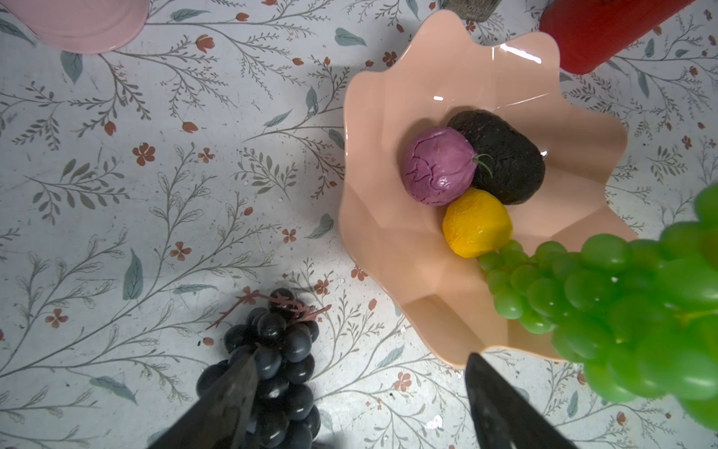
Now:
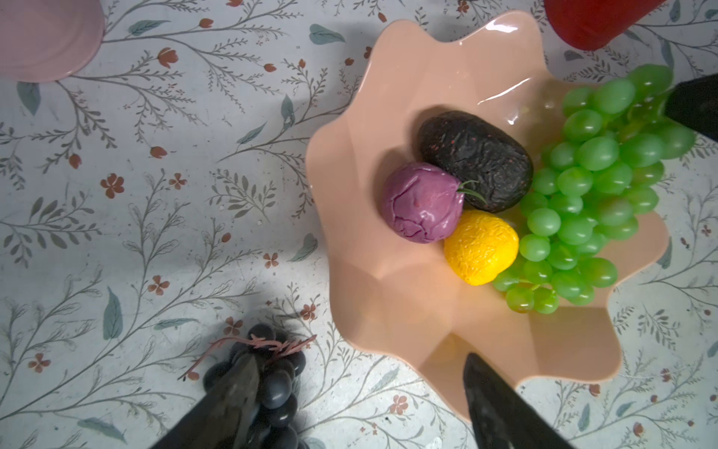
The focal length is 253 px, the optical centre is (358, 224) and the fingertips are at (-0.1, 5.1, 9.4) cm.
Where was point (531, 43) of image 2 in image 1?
[550, 61]
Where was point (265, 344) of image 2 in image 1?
[288, 303]
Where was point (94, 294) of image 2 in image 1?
[117, 255]
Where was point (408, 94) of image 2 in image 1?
[439, 81]
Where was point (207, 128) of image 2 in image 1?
[237, 109]
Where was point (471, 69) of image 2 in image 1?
[495, 75]
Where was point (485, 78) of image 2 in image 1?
[506, 88]
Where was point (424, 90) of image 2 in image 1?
[453, 83]
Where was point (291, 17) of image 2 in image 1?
[320, 19]
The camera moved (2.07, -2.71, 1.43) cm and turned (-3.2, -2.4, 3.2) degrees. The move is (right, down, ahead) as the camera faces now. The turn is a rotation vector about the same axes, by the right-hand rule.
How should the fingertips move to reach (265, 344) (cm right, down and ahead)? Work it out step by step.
Same point in image 1: (288, 303)
Lens distortion: small
With the camera's turn undone = (288, 303) rotated by (3.2, 2.4, -3.2) degrees = (304, 290)
Shift in y = 290 - 344 = -54 px
Pixels from centre = 290 - 224 = 66 px
Depth = (focal length * move down - pixels from centre * move ahead) / shift = (253 * (-2.71) - 66 * 1.43) / (-54) = (-685.63 - 94.38) / (-54) = -780.01 / (-54) = 14.4 cm
Right of the camera: about -5.3 cm
Down from the camera: about 6.4 cm
Offset = (right, down, depth) - fingertips = (-5.3, 6.4, 14.4) - (-0.1, 5.1, 9.4) = (-5.2, 1.3, 5.0) cm
Between the fingers? no
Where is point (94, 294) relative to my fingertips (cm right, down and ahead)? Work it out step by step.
Same point in image 1: (117, 255)
Lens distortion: small
With the camera's turn undone = (117, 255) rotated by (3.2, 2.4, -3.2) degrees = (140, 252)
Shift in x = 140 - 94 = 46 px
Pixels from centre = 140 - 358 = -218 px
Depth = (focal length * move right - pixels from centre * move ahead) / shift = (253 * 2.07 - (-218) * 1.43) / 46 = (523.71 - (-311.74)) / 46 = 835.45 / 46 = 18.2 cm
Right of the camera: about -19.2 cm
Down from the camera: about 4.7 cm
Offset = (right, down, depth) - fingertips = (-19.2, 4.7, 18.2) - (-0.1, 5.1, 9.4) = (-19.1, -0.4, 8.8) cm
Between the fingers? no
